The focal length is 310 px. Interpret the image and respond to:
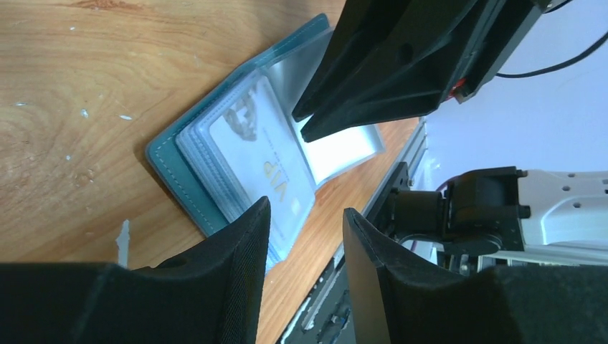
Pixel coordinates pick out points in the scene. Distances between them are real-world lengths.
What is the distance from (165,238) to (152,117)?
51 millimetres

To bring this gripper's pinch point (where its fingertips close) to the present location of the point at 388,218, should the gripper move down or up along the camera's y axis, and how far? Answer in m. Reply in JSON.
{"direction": "down", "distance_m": 0.034}

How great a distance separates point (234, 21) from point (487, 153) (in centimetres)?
59.8

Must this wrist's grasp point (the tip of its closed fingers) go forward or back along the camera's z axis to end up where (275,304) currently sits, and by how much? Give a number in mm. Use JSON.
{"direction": "forward", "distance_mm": 52}

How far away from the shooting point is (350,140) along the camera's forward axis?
0.220 meters

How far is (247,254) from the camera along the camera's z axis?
0.092 meters

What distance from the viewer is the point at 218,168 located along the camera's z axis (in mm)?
140

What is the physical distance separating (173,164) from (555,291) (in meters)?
0.128

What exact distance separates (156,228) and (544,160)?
0.671 m

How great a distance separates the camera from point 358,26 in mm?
145

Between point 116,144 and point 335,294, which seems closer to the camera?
point 116,144

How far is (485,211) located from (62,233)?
13.02 inches

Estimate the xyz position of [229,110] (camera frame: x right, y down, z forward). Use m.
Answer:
(-0.037, -0.030, 0.144)

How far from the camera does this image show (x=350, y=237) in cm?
11.5

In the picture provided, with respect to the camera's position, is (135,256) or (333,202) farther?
(333,202)

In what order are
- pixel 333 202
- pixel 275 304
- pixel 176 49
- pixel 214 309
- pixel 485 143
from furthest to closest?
pixel 485 143 → pixel 333 202 → pixel 275 304 → pixel 176 49 → pixel 214 309

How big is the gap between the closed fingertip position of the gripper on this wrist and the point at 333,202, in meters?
0.126

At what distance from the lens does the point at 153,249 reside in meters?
0.128

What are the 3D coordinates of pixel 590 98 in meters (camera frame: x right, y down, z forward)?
(0.457, -0.125, 0.498)

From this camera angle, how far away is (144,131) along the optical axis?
0.124 m

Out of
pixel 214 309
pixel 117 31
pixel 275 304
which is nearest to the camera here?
pixel 214 309

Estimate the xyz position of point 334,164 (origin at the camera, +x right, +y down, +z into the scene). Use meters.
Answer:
(0.018, -0.008, 0.227)

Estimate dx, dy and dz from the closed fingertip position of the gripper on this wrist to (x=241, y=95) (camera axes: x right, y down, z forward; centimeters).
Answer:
(-3.2, -5.7, 0.2)

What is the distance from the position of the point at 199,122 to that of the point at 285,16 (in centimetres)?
11.9

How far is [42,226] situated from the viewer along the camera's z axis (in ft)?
0.315

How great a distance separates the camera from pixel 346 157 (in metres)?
0.226

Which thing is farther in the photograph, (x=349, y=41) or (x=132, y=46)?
(x=349, y=41)
